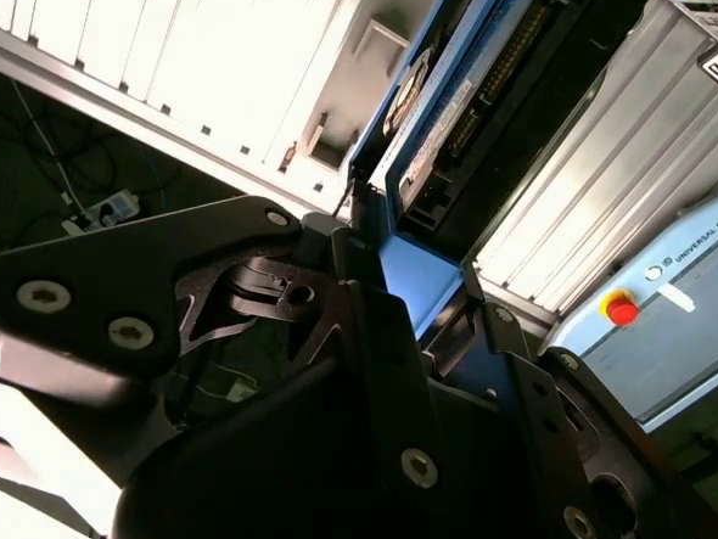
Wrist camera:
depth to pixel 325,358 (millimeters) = 91
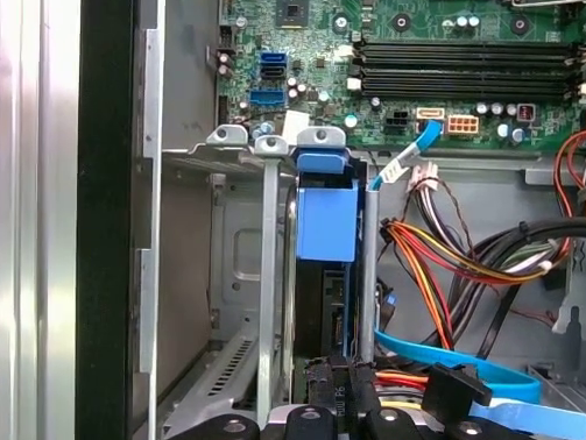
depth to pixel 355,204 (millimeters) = 167
